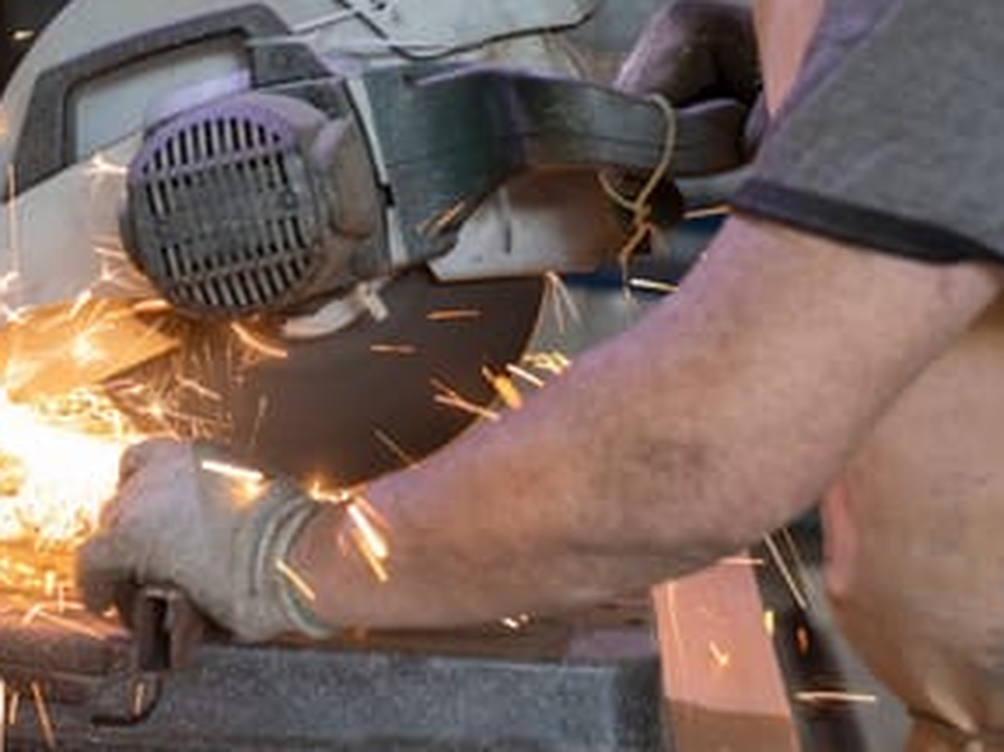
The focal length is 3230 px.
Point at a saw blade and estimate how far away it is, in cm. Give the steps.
Pixel: (355, 379)
Edges: (180, 414), (529, 337)
Apparent span = sqrt((529 - 180)**2 + (414 - 337)**2) = 357 px
Physical span ~ 19.5 cm
Distance from the camera = focal length * physical span / apparent span = 3230 * 19.5 / 357 = 176.4 cm
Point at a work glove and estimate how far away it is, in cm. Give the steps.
Pixel: (201, 540)
Edges: (103, 508), (330, 631)
Apparent span = sqrt((330 - 103)**2 + (631 - 508)**2) = 258 px
Physical span ~ 12.9 cm
Distance from the camera = focal length * physical span / apparent span = 3230 * 12.9 / 258 = 161.5 cm
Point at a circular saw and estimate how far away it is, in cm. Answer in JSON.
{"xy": [292, 155], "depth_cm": 162.8}
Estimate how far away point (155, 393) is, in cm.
177.0
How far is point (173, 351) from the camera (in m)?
1.748
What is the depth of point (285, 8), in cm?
171.1
